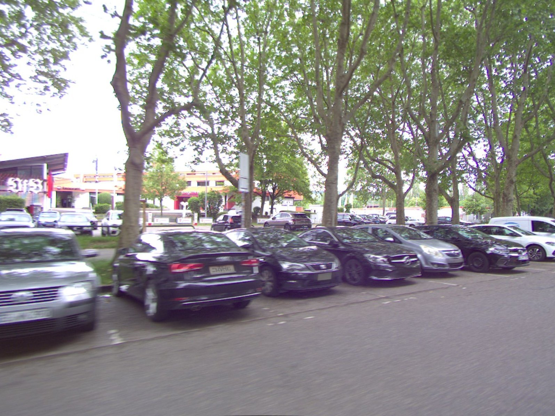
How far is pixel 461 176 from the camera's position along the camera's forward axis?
35356 millimetres

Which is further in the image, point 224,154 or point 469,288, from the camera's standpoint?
point 224,154

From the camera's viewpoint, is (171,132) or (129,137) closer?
(129,137)

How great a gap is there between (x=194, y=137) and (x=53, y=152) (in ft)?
62.3

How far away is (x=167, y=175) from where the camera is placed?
117ft

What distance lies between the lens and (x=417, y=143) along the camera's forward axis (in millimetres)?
34209

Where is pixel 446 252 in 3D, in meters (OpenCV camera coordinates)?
(4.72, 1.20, 9.72)

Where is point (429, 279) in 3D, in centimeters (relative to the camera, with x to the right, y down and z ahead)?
(375, 171, 857)

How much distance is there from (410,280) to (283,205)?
168ft

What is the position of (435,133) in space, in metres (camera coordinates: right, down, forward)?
(7.59, -3.45, 16.78)

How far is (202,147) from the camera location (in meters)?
24.4

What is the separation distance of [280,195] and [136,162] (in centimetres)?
4122

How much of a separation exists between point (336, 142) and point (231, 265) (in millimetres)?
9095

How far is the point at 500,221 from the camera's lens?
595 inches

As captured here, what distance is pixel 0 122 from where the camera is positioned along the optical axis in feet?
61.5

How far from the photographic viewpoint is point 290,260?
6.85 m

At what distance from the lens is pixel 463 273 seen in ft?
31.6

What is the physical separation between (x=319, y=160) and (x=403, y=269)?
26296mm

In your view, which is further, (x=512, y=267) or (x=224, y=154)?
(x=224, y=154)

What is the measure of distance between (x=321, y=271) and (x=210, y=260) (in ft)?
8.91

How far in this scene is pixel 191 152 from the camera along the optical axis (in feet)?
81.0

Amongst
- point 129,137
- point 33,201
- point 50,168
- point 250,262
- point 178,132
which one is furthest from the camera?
point 50,168

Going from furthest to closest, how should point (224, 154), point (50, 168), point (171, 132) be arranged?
point (50, 168), point (224, 154), point (171, 132)
